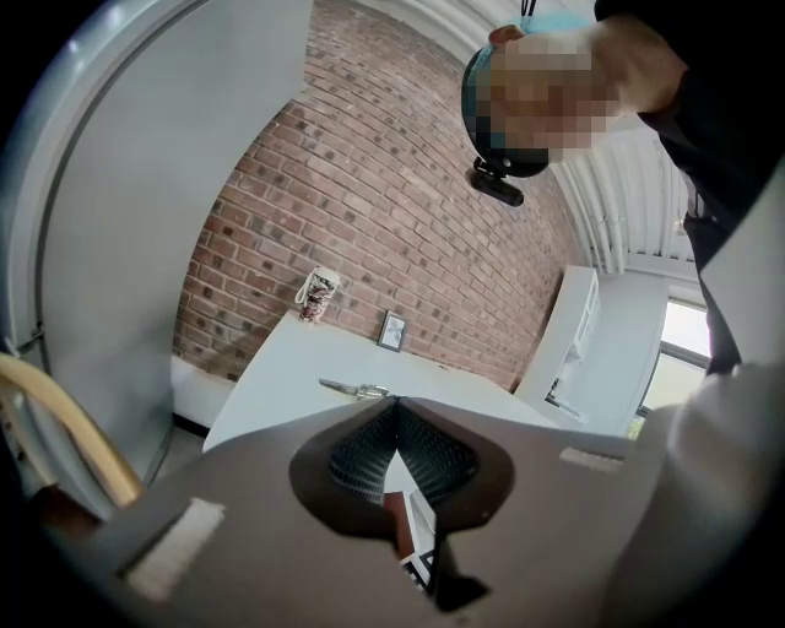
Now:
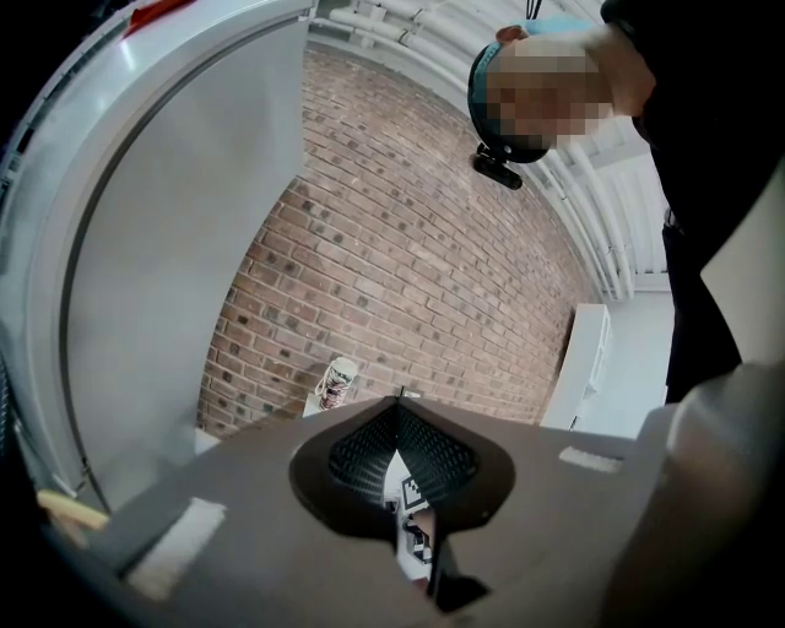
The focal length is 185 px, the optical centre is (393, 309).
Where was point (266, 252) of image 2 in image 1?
[257, 165]
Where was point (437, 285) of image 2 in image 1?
[426, 211]
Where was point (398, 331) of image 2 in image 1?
[384, 252]
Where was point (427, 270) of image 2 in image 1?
[417, 195]
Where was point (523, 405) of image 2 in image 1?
[507, 356]
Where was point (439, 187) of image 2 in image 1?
[434, 122]
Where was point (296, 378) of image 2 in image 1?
[277, 292]
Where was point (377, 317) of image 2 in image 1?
[364, 234]
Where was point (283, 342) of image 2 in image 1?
[267, 254]
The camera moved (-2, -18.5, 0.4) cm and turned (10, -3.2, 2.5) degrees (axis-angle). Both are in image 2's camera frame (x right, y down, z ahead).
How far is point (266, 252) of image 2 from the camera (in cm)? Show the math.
Same point in image 1: (257, 165)
Lens distortion: too large to triangulate
Estimated depth ~ 54.5 cm
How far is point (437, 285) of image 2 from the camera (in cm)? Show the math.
Same point in image 1: (426, 211)
Lens distortion: too large to triangulate
Estimated depth ~ 76.9 cm
